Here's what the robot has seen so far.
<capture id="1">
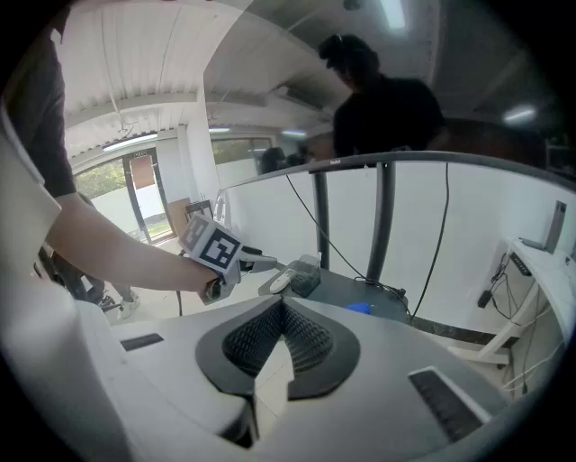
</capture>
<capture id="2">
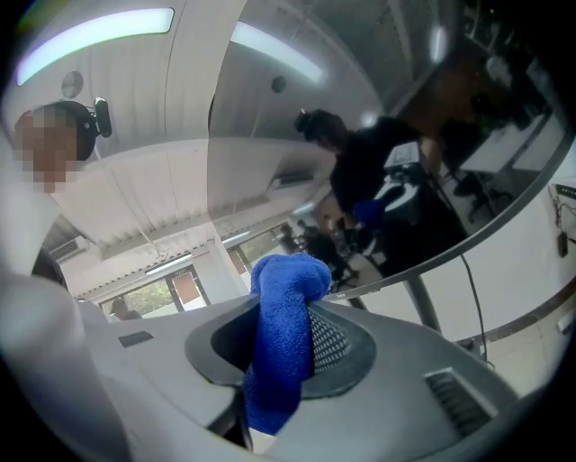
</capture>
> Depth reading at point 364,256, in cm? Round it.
16 centimetres from the camera.
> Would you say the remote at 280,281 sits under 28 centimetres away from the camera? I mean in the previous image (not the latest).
no
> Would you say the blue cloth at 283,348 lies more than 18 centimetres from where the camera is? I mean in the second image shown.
no
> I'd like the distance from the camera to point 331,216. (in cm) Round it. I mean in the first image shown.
The depth is 86 centimetres.
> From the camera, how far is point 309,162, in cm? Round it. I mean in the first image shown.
Maybe 28 centimetres.
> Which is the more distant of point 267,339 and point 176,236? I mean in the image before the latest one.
Point 176,236.
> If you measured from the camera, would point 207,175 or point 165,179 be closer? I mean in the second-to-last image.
Pretty sure it's point 207,175.
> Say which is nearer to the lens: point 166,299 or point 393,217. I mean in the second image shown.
I'd say point 393,217.
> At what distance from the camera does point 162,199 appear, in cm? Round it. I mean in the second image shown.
203 centimetres, roughly.
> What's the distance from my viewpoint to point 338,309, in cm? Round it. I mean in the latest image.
8 centimetres.
